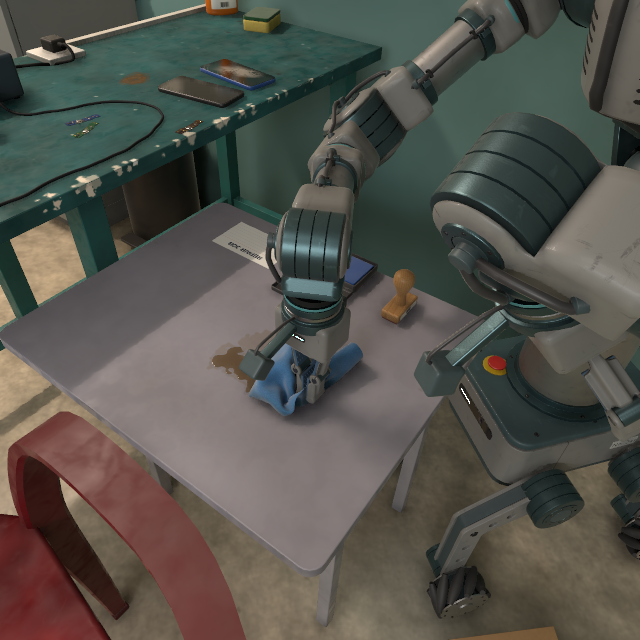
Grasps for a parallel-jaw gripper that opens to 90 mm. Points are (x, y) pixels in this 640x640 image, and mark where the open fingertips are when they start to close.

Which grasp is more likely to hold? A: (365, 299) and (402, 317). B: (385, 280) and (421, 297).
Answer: B

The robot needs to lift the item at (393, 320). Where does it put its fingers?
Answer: [[388, 281], [418, 295]]

